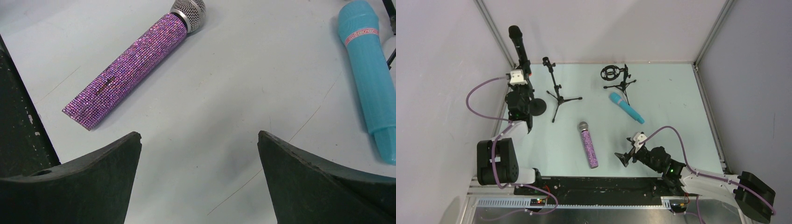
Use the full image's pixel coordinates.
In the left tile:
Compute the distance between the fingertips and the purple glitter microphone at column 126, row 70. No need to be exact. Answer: ~14 centimetres
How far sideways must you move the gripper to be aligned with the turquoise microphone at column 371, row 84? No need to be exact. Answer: right: 21 centimetres
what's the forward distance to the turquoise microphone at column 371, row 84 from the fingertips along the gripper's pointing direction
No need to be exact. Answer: ~10 centimetres
